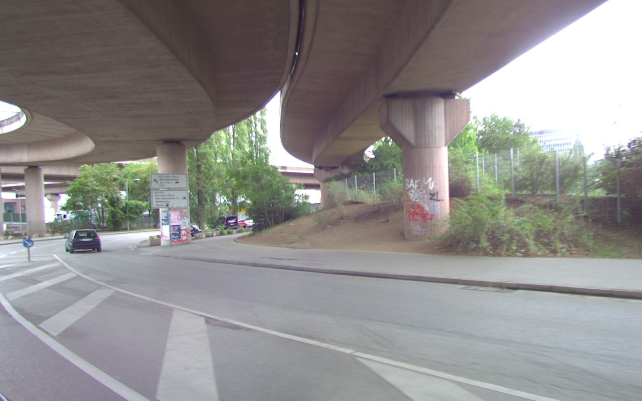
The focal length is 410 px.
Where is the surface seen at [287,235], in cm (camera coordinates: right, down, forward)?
(-208, 212, 2564)

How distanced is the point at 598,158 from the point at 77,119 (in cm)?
2237

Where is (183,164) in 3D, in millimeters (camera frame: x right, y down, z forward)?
(-9789, -2485, 29702)

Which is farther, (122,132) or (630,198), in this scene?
(122,132)

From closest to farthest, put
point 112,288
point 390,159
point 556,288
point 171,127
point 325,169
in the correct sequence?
point 556,288 → point 112,288 → point 171,127 → point 390,159 → point 325,169

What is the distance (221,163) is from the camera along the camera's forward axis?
60.1m

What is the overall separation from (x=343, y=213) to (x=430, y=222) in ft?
28.9

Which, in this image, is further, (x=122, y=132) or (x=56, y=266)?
(x=122, y=132)

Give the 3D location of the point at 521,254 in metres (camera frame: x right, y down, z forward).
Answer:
(6.17, 1.60, 12.17)

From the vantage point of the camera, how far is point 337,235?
69.9ft

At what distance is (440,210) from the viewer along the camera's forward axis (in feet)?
56.2

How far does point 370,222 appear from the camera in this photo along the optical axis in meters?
22.0

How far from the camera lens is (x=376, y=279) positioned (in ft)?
33.2

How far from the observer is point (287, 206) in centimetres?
3243

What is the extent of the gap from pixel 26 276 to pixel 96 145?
60.5 ft

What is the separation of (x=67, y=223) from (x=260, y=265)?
63010 millimetres

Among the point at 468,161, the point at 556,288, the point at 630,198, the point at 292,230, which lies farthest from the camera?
the point at 292,230

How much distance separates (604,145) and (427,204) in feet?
21.7

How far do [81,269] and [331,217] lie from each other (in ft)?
49.7

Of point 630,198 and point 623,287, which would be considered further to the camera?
point 630,198

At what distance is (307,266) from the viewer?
12.9 metres

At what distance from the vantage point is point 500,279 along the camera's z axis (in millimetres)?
8568

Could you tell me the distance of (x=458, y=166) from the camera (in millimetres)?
22318
